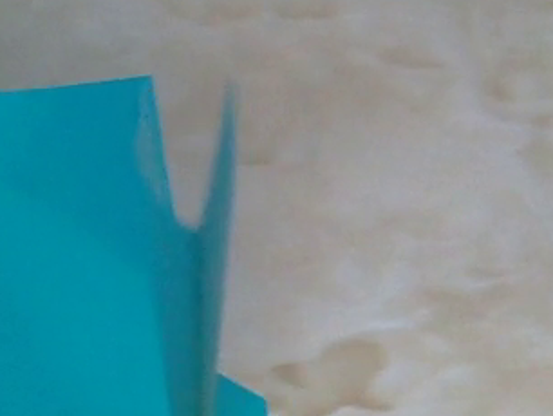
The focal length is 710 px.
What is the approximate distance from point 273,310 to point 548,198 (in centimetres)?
10.6

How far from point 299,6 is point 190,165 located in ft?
0.190

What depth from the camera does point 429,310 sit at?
245 millimetres

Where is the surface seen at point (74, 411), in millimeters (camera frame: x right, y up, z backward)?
(-60, -60, -204)

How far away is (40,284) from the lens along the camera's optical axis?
0.197 meters

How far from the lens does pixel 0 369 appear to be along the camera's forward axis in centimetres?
19.5

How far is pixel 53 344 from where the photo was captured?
200 mm

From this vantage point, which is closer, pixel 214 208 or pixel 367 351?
pixel 214 208

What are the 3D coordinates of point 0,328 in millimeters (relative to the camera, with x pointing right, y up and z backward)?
(-78, -34, -194)

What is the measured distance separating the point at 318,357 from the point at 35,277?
0.308 feet

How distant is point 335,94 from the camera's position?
22.5 cm

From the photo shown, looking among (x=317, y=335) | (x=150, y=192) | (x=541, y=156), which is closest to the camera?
(x=150, y=192)

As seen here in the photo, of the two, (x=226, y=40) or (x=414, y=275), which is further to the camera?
(x=414, y=275)

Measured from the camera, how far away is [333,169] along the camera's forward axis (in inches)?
8.93

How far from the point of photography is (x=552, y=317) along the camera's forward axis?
0.264 metres

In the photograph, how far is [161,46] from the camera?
8.01 inches

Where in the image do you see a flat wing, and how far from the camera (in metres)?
[17,308], 0.195 metres

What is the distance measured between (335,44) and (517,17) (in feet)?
0.217
